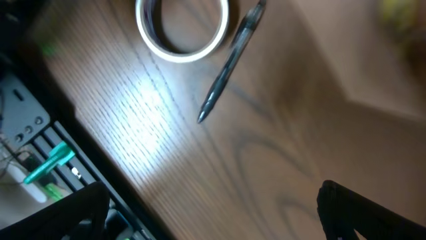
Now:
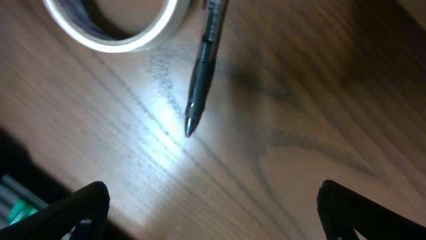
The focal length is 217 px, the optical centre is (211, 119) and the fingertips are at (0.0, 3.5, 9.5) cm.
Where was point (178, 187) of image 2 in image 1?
[180, 158]
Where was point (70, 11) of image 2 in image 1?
[147, 25]
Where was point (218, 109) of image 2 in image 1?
[221, 110]
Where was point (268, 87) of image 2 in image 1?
[256, 104]
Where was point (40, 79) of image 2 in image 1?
[105, 60]
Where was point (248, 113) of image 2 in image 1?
[240, 117]
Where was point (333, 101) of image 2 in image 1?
[293, 122]
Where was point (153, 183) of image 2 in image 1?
[162, 151]
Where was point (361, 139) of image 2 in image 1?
[305, 150]
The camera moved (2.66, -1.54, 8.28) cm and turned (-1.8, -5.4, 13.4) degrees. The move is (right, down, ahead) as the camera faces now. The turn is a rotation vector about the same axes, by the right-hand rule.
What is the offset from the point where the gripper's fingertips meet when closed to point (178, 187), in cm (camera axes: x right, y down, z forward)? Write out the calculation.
Match in image 1: (180, 158)
Lens distortion: small
Without the rotation = (180, 158) rotated by (1.8, 5.4, -13.4) degrees = (210, 154)
Disparity in y = 154 - 187 = -33 px
Pixels from centre = 154 - 119 = 35 px
Depth = (focal length * move down - pixels from centre * move ahead) / disparity = (217 * (-1.54) - 35 * 8.28) / (-33) = (-334.18 - 289.8) / (-33) = -623.98 / (-33) = 18.9 cm
Right of the camera = (x - centre x) * depth / focal length = (178 - 211) * 18.9 / 217 = -2.9 cm
Down from the camera = (y - centre y) * depth / focal length = (187 - 119) * 18.9 / 217 = 5.9 cm
From the fingertips = (right, down, depth) - fingertips = (-2.9, 5.9, 18.9) - (0.0, 3.5, 9.5) = (-2.9, 2.4, 9.4) cm
Would closing now pinch that exact spot? no
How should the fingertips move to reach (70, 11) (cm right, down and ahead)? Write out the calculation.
Match in image 1: (147, 25)
Lens distortion: small
Without the rotation = (147, 25) rotated by (1.8, 5.4, -13.4) degrees = (148, 34)
Disparity in x = 148 - 70 = 78 px
Pixels from centre = 148 - 211 = -63 px
Depth = (focal length * move right - pixels from centre * move ahead) / disparity = (217 * 2.66 - (-63) * 8.28) / 78 = (577.22 - (-521.64)) / 78 = 1098.86 / 78 = 14.1 cm
Right of the camera: about -9.3 cm
Down from the camera: about -7.1 cm
From the fingertips = (right, down, depth) - fingertips = (-9.3, -7.1, 14.1) - (0.0, 3.5, 9.5) = (-9.3, -10.6, 4.6) cm
Would closing now pinch that exact spot? no
